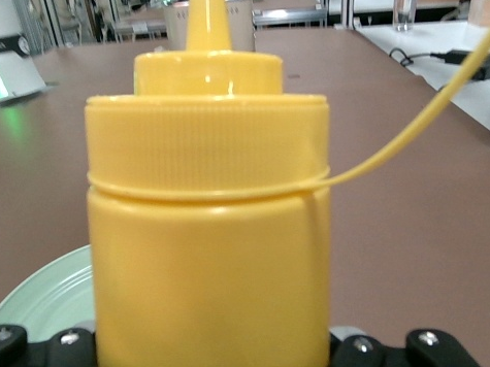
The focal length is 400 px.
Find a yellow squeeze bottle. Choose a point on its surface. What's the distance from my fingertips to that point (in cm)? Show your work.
Where the fingertips would meet: pixel (224, 300), depth ≈ 16.4 cm
Yellow squeeze bottle: pixel (210, 266), depth ≈ 7.9 cm
Forward = object depth − fingertip depth = 7.9 − 16.4 = -8.5 cm
Right of the fingertips ≈ 0.3 cm
Down from the fingertips ≈ -3.8 cm
Straight-line distance = √(forward² + right² + down²) = √((-8.5)² + 0.3² + (-3.8)²) = 9.3 cm
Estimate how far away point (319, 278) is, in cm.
9.4
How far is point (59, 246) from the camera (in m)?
0.445
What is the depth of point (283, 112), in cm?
8.1
